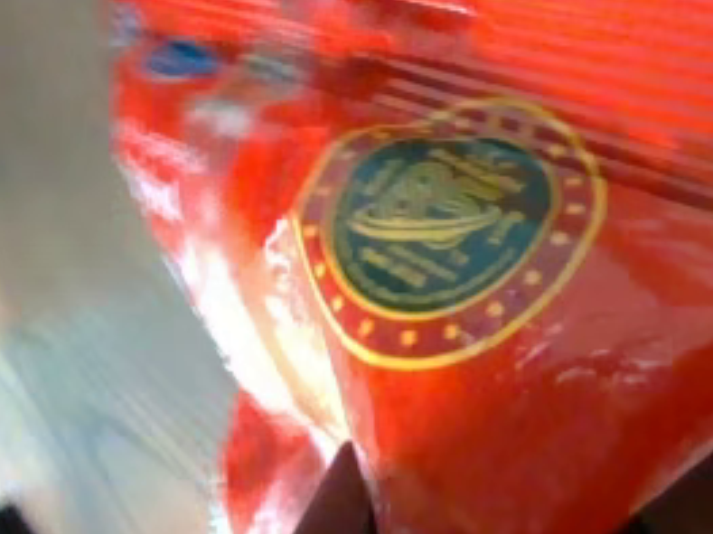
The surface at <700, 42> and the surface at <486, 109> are 1.0 in apart.
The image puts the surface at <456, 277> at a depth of 3.3 in.
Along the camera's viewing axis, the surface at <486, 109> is 3.8 in out.
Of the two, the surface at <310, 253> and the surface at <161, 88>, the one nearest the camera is the surface at <310, 253>.
